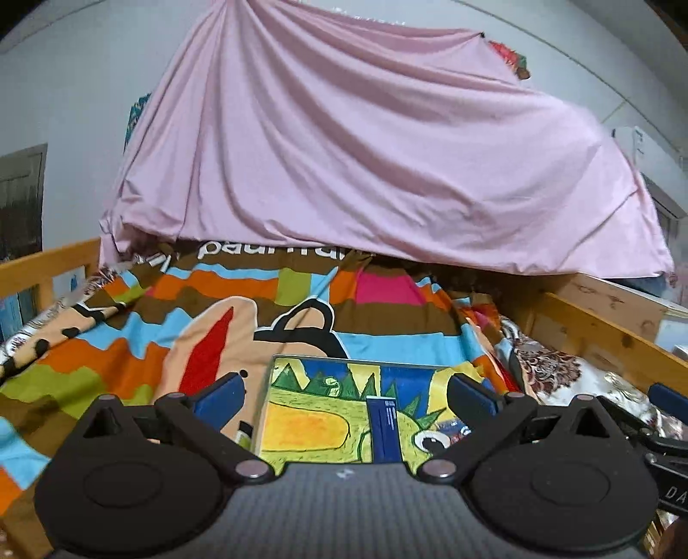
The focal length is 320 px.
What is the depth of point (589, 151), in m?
0.566
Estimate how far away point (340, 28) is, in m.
0.708
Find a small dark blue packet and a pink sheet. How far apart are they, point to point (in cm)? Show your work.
Small dark blue packet: pixel (386, 430), depth: about 41.1 cm
Pink sheet: pixel (366, 151), depth: about 67.6 cm
Offset across the image: about 52.0 cm
Depth offset = 67.6 - 41.1 = 26.5 cm
Straight-line distance = sqrt(offset across the image^2 + depth offset^2) = sqrt(52.0^2 + 26.5^2) = 58.4 cm
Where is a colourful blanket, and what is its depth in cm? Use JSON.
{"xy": [129, 344], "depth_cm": 39.9}
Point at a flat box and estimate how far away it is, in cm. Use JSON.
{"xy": [314, 426], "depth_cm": 41.2}
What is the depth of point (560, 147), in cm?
57.6
